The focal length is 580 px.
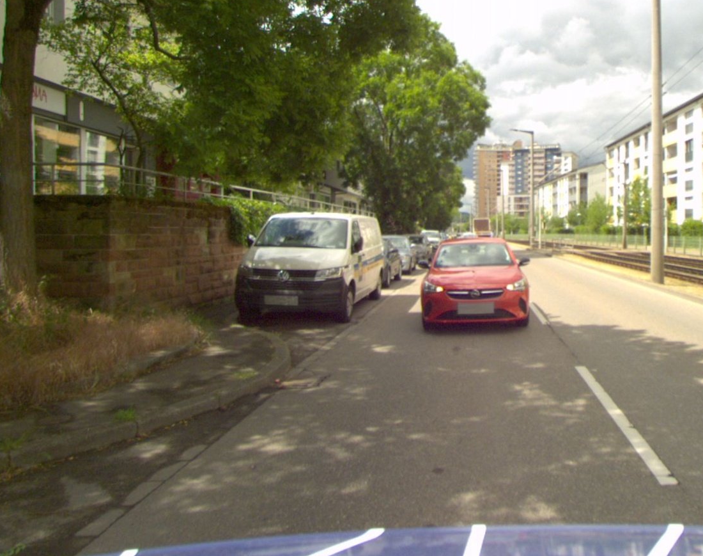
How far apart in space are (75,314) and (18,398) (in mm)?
3478

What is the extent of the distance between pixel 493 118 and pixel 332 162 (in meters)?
25.0

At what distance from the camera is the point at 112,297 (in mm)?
8826

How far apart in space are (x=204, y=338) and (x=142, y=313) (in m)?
1.57

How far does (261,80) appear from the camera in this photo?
17.1 ft

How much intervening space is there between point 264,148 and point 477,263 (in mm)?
5202

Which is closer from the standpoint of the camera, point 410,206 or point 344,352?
point 344,352

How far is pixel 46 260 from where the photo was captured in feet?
28.6

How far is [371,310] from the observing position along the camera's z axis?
41.9 feet

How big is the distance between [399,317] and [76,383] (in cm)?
683

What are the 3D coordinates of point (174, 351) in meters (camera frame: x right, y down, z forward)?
(-1.86, 0.80, 7.22)

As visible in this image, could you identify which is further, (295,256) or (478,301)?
(295,256)

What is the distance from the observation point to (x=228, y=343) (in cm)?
882

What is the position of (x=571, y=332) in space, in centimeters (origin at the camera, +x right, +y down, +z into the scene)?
(358, 89, 894)

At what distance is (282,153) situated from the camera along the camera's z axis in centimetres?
900

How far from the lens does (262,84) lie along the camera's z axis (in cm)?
518

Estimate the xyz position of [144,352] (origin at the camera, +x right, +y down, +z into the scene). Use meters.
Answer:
(-2.03, 0.75, 6.78)

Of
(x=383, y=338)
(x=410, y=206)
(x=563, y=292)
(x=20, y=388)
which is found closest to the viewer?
(x=20, y=388)

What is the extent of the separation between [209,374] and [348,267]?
13.0ft

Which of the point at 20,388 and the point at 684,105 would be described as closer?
the point at 20,388

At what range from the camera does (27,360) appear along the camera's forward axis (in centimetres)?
620

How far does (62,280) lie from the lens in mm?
8727

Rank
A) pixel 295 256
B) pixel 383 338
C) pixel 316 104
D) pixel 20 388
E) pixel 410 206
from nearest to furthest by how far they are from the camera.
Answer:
pixel 20 388
pixel 316 104
pixel 383 338
pixel 295 256
pixel 410 206
